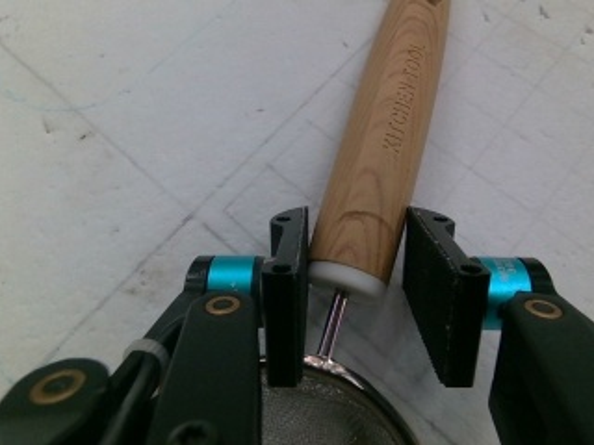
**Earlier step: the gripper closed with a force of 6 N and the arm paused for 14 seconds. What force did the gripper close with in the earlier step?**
The gripper closed with a force of 6 N.

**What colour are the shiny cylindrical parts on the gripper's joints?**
Bright turquoise blue

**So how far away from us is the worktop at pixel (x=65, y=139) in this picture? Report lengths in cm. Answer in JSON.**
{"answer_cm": 13.4}

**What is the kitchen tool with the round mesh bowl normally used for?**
It is normally used for straining or sifting food.

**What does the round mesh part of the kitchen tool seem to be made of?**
It seems to be made of metal.

